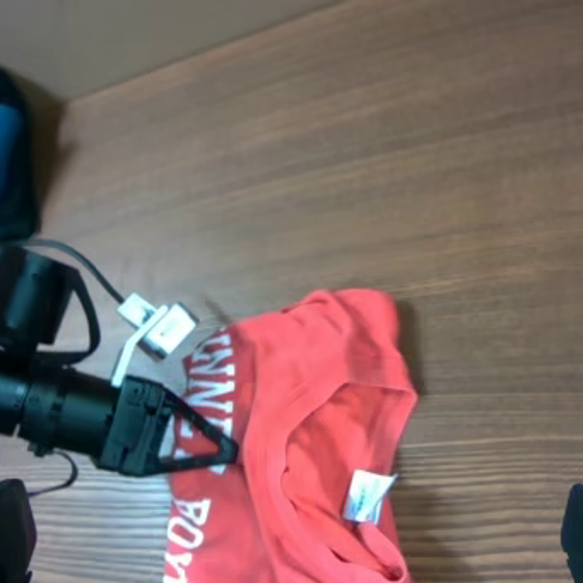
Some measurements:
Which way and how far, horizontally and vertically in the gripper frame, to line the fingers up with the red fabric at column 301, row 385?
7 millimeters left / 157 millimeters down.
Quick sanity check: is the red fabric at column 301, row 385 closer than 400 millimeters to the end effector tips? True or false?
True.
